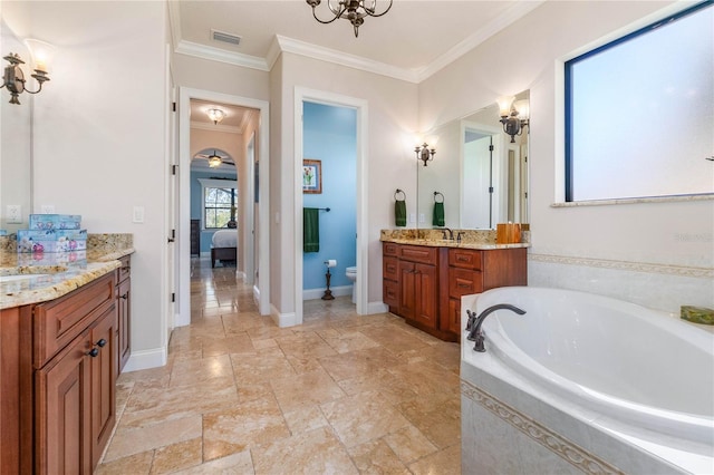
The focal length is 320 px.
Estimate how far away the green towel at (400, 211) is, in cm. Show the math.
Edge pixels: (400, 200), (400, 227)
Actual size ≈ 32.0 cm
Size in pixels = 227 − 200 = 27 px
Distance = focal length × actual size ÷ size in pixels = 320 × 32.0 ÷ 27 = 379.3 cm
